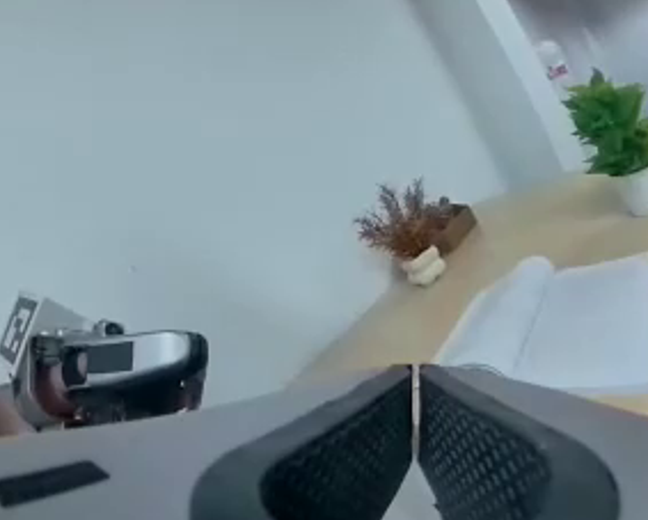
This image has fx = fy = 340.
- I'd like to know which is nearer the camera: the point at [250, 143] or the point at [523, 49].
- the point at [250, 143]
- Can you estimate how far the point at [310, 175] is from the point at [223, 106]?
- approximately 11.5 inches
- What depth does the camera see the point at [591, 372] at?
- approximately 12.2 inches
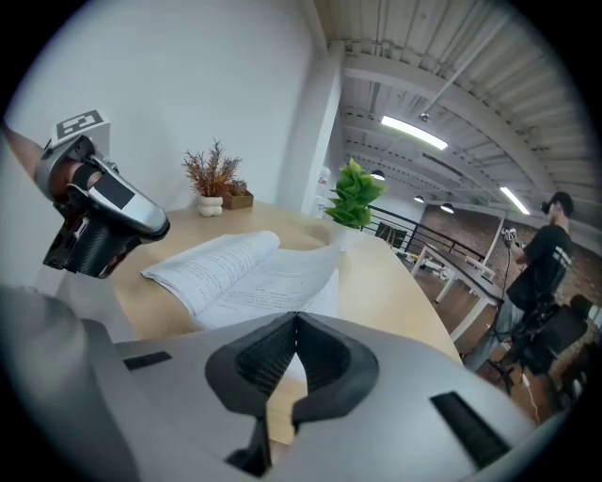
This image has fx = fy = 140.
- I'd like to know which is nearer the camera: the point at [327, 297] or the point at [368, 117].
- the point at [327, 297]
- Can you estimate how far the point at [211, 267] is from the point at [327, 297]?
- approximately 8.0 inches
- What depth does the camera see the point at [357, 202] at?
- approximately 16.1 inches
